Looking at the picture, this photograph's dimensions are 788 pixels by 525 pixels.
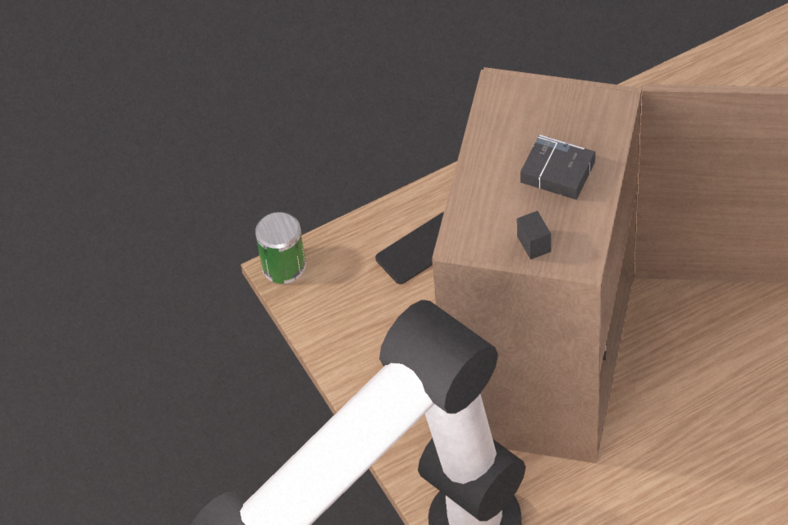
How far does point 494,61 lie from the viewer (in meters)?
5.280

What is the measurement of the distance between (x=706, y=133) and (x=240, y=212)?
1.695 m

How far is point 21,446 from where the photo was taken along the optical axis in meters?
4.762

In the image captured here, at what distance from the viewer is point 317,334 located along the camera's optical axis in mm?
3885

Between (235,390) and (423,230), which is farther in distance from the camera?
(235,390)

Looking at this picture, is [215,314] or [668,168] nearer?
[668,168]

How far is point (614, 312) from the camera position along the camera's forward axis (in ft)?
12.676

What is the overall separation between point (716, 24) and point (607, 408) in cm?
176.8

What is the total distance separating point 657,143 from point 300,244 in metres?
0.642

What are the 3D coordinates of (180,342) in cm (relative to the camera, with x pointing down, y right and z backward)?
(16.5, -44.2, -488.7)

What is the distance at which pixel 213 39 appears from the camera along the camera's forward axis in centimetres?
536.6

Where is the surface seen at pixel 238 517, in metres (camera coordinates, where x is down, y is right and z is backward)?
(0.345, -0.211, -3.203)

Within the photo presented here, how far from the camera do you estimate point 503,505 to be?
11.577 feet

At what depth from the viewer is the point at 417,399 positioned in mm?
3169

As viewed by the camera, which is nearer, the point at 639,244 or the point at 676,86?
the point at 676,86

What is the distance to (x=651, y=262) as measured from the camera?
3.870 m

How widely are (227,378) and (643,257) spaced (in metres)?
1.247
